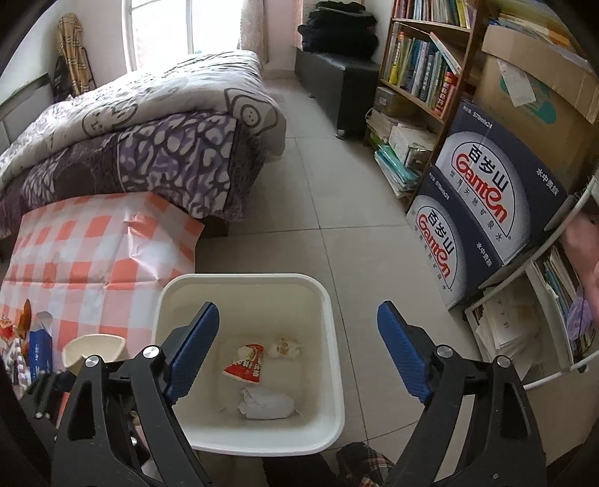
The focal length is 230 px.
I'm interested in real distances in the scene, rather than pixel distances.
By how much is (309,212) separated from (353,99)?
599 millimetres

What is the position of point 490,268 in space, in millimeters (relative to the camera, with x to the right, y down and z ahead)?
(445, 55, 401)

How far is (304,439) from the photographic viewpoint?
0.709 feet

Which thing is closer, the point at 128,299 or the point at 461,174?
the point at 128,299

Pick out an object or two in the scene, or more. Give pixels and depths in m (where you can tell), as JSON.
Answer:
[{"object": "balled tissue", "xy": [286, 347], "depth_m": 0.400}, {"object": "white bin", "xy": [247, 446]}, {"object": "red snack wrapper", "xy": [245, 363], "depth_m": 0.399}, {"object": "crumpled white paper", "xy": [266, 404], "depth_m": 0.356}]

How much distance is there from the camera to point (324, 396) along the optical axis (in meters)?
0.259

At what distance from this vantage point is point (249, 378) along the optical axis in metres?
0.380

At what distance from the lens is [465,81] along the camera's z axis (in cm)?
37.0

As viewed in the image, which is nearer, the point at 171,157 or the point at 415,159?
the point at 171,157

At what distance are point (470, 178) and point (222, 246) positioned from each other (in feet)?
2.303

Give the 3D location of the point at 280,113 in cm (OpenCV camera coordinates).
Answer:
(-4.9, -33.3, 51.7)

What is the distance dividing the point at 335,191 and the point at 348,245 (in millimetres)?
242

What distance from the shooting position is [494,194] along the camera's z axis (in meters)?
0.378

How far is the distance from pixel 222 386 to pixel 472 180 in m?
0.734

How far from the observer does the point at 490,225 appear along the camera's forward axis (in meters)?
0.401

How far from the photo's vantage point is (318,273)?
611 mm

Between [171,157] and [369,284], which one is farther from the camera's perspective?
[369,284]

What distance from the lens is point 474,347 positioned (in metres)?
0.481
